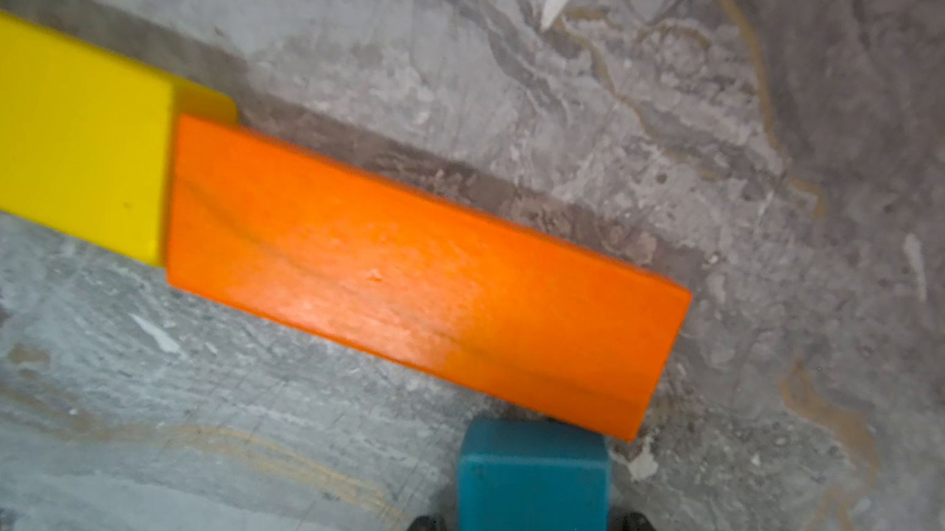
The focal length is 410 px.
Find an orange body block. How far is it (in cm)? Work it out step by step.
Pixel: (302, 240)
Edges: (172, 195), (664, 364)
Apparent size = sqrt((664 - 172)**2 + (364 - 195)**2) = 520 px
Actual size ~ 8.8 cm
Depth = focal length * actual size / apparent size = 410 * 8.8 / 520 = 6.9 cm
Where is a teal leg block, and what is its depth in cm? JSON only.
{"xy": [534, 468], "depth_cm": 7.7}
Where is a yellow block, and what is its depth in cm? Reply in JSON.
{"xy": [75, 112], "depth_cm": 6.6}
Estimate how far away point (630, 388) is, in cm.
7.4
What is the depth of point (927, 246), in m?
0.08
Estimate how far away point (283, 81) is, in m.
0.08
